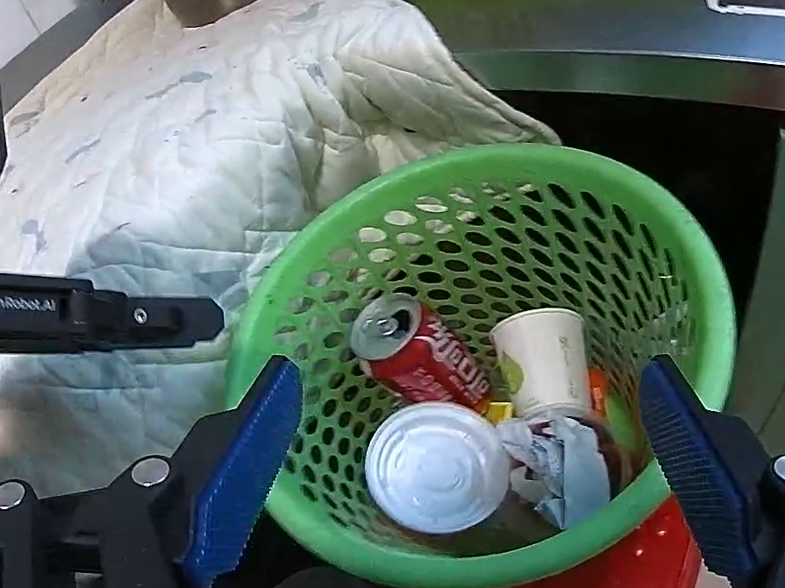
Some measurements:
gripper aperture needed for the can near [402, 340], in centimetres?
Somewhere near 5.7 cm.

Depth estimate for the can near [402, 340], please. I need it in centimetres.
Roughly 34.1 cm from the viewpoint.

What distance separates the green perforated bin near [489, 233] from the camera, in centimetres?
38.9 cm.

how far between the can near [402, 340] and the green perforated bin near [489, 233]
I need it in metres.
0.102 m or so.

